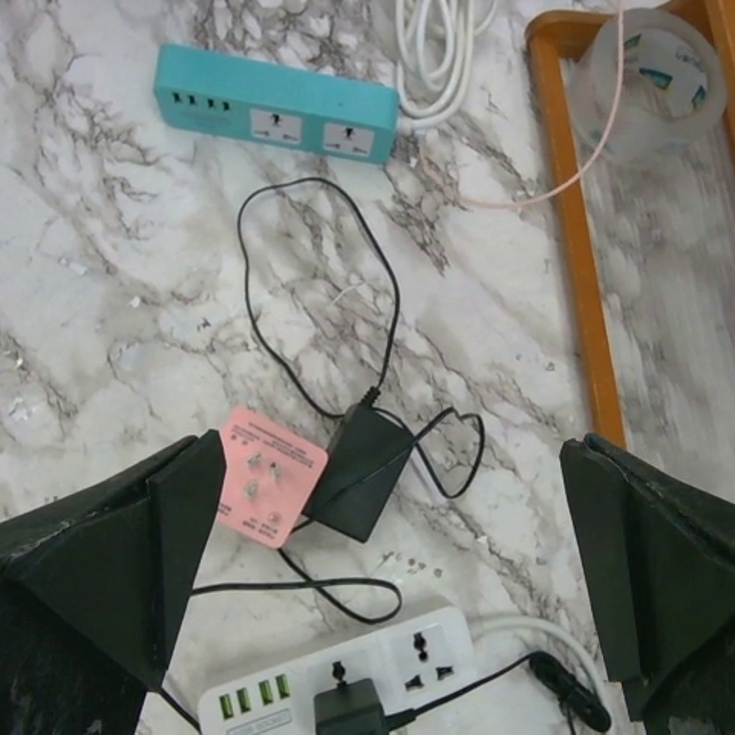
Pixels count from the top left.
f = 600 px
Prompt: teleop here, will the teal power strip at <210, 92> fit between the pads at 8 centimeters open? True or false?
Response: True

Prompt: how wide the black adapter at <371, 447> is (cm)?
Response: 4.3 centimeters

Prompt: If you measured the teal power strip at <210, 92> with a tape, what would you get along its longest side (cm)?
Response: 15.5 centimeters

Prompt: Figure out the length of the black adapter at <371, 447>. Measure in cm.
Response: 7.0 centimeters

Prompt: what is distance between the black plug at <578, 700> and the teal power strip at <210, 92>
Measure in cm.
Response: 45.4 centimeters

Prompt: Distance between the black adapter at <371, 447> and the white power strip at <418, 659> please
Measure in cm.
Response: 12.8 centimeters

